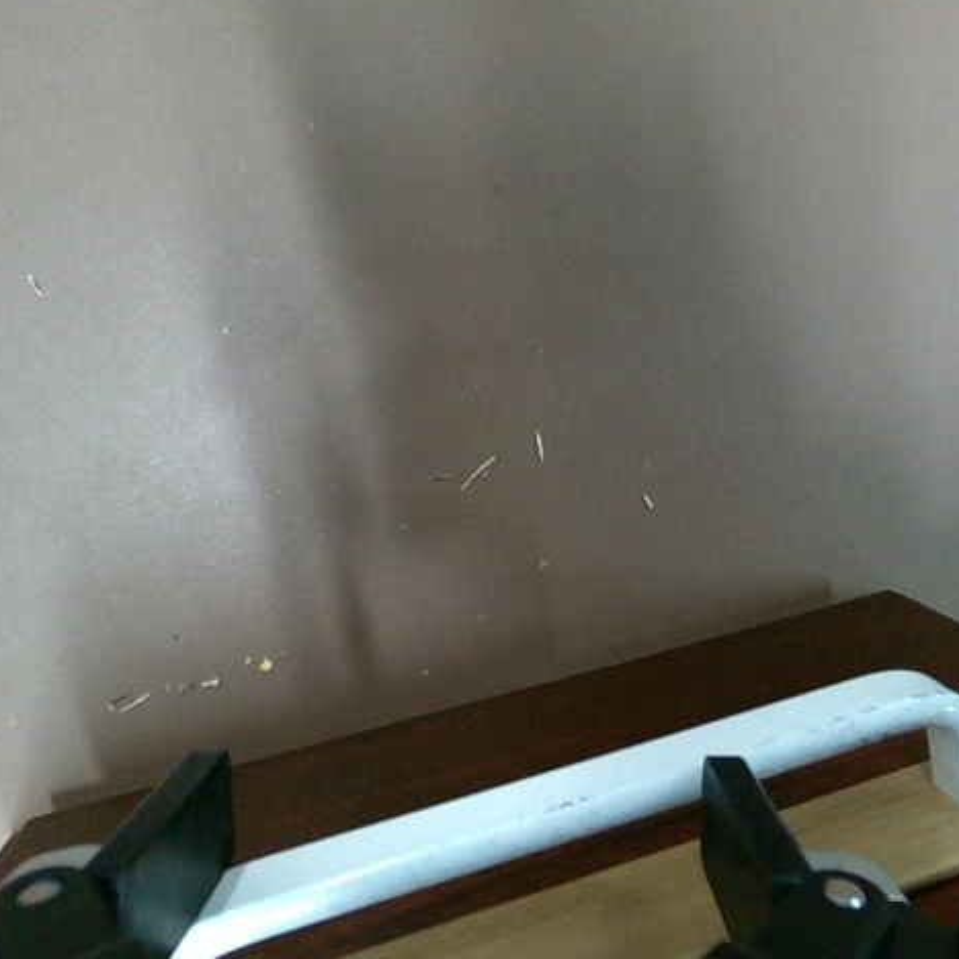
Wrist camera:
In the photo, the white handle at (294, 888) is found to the left of the gripper.
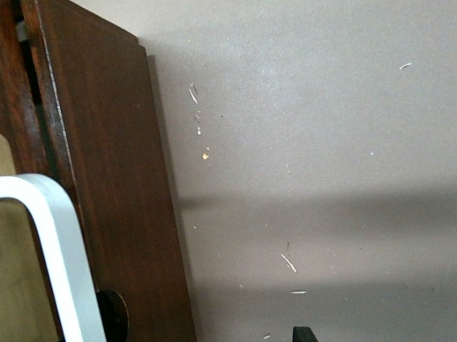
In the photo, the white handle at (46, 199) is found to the left of the gripper.
